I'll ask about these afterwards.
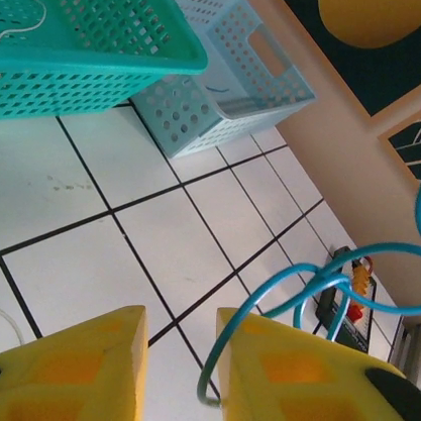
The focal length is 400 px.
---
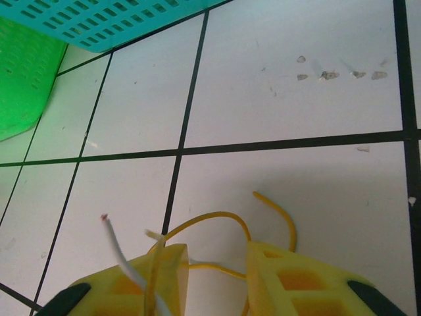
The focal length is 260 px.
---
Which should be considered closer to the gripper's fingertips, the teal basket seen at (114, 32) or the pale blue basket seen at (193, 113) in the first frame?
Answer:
The pale blue basket
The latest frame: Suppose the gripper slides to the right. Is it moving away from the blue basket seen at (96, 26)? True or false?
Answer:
True
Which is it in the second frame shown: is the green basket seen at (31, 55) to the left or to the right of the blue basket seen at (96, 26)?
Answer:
Left
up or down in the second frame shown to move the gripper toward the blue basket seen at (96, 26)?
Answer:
Up
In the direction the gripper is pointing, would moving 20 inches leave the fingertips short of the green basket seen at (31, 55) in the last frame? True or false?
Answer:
False
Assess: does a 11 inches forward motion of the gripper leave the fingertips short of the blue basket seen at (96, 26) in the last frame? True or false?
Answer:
False
